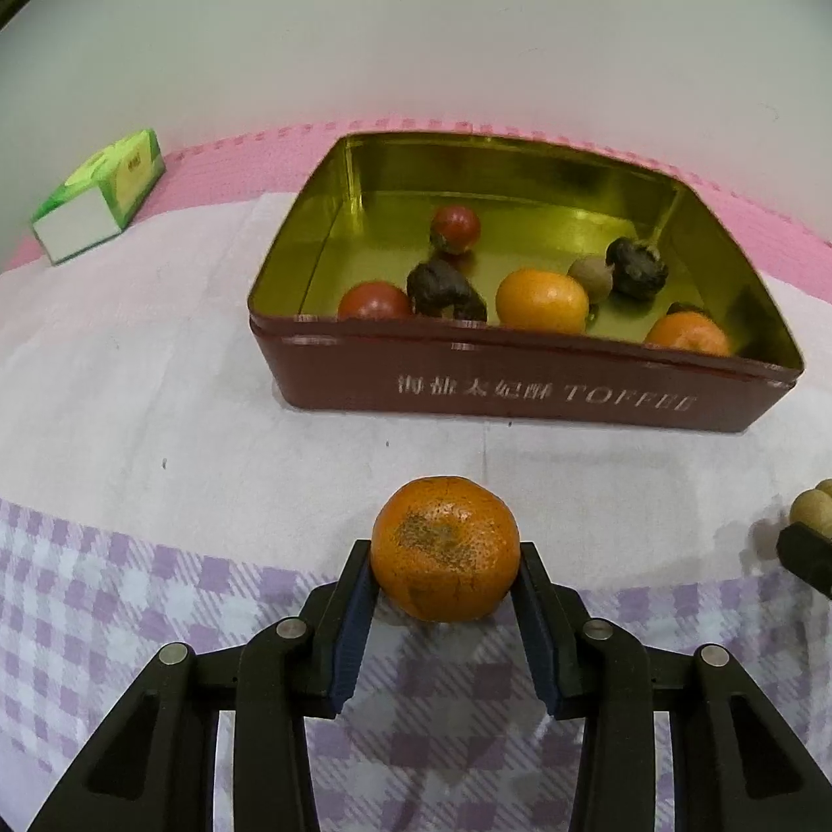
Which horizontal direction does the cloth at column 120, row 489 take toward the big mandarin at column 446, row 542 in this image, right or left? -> right
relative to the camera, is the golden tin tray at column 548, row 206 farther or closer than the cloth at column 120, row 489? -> farther
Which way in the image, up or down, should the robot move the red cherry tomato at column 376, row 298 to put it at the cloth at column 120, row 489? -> down
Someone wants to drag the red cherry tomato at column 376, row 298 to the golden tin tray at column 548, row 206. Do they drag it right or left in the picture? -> right
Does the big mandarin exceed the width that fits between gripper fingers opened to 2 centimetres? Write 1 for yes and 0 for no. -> 1
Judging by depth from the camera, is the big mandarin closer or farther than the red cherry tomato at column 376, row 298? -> closer
